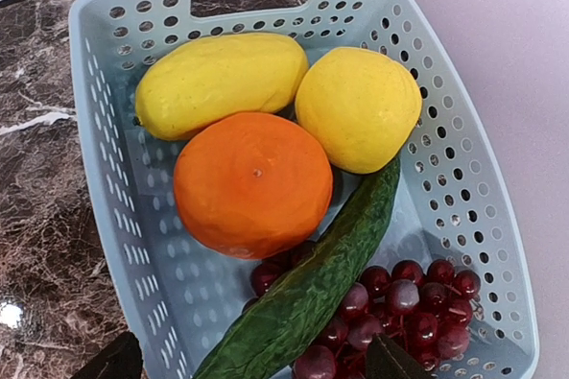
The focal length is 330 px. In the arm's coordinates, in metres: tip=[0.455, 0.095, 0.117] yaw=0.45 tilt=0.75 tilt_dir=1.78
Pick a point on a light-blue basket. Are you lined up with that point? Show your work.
Light-blue basket: at (181, 292)
Going straight down, the gripper lands at: (250, 350)
Gap right in the image ~ -0.023 m
Gap up in the image ~ 0.015 m
Image right, in the arm's axes = (cos(yaw), sin(yaw)) = (cos(0.45), sin(0.45)) = (0.900, 0.435)
Image up, in the arm's axes = (-sin(yaw), cos(yaw)) = (-0.435, 0.900)
Move = gap right * image right + gap up * image up = -0.023 * (0.900, 0.435) + 0.015 * (-0.435, 0.900) = (-0.027, 0.003) m
New position = tip + move = (0.455, 0.095) + (-0.027, 0.003) = (0.428, 0.098) m
Distance to move = sqrt((-0.027)**2 + 0.003**2) = 0.027 m
Lined up (within 0.02 m)? 0.027 >= 0.02, so no
